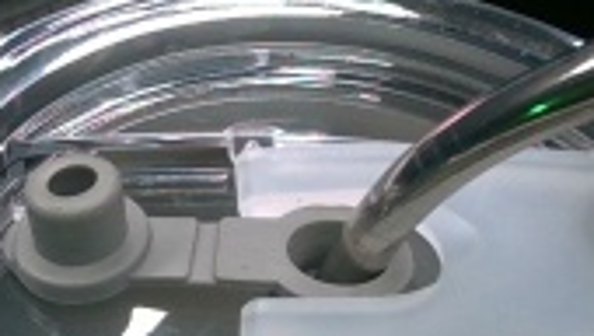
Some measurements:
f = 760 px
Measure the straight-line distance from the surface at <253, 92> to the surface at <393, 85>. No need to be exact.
1 inch

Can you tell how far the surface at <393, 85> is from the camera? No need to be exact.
5 inches

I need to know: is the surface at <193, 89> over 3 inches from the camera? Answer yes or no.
yes

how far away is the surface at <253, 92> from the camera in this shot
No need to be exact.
5 inches

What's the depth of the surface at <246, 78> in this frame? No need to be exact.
5 inches

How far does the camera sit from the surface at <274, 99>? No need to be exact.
5 inches

